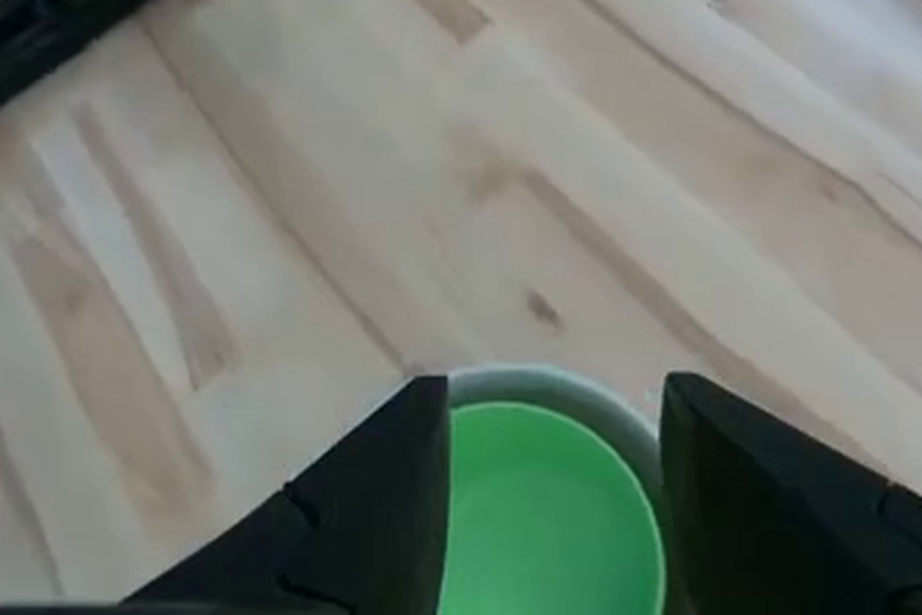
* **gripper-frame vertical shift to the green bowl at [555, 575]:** down: 18.3 cm
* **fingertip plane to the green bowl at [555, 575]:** 19.7 cm
